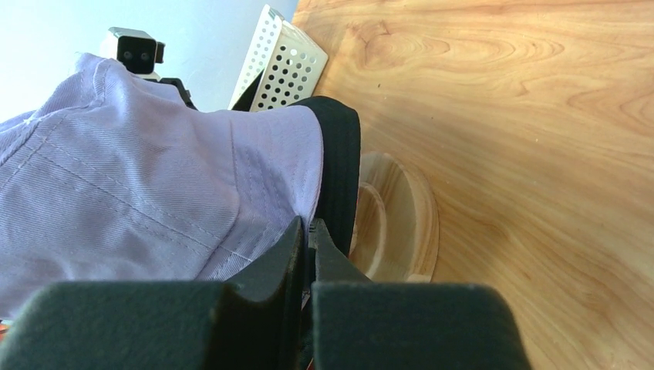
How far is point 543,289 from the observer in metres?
0.17

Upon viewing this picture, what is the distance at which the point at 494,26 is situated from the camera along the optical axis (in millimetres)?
231

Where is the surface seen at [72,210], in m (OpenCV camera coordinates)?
(-0.114, 0.013, 0.149)

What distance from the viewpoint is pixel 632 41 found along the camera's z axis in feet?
0.52

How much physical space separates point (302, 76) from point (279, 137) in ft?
1.13

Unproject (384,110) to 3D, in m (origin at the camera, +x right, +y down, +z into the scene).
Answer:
(0.060, -0.072, 0.329)

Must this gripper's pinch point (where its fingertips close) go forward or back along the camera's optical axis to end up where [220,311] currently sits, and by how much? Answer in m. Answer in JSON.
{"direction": "back", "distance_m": 0.115}

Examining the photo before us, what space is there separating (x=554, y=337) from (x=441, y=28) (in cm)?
24.1

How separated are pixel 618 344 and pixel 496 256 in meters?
0.06

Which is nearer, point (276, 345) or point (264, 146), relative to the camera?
point (276, 345)

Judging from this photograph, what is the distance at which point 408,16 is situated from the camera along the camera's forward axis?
33.1 centimetres

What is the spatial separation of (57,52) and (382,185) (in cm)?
75.3

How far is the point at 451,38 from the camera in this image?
0.27m

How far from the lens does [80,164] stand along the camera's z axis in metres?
0.15

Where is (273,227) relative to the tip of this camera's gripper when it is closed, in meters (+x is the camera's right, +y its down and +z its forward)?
(-0.019, 0.002, 0.014)

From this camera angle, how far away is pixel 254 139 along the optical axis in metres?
0.18

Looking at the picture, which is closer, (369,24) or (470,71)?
(470,71)

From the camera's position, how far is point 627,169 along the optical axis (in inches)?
5.78

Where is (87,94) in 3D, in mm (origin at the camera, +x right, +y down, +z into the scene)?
(-121, -45, 168)

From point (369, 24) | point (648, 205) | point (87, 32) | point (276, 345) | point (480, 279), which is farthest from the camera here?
point (87, 32)

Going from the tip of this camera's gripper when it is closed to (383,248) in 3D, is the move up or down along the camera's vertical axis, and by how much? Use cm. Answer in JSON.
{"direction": "down", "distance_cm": 3.0}

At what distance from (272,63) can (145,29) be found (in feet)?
1.34

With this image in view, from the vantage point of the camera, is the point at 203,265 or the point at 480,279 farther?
the point at 480,279

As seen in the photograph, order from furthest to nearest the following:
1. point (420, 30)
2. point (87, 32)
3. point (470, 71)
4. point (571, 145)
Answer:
point (87, 32)
point (420, 30)
point (470, 71)
point (571, 145)

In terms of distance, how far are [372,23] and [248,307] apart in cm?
41.8

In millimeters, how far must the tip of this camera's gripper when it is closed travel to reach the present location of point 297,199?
14

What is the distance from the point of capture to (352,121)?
7.11 inches
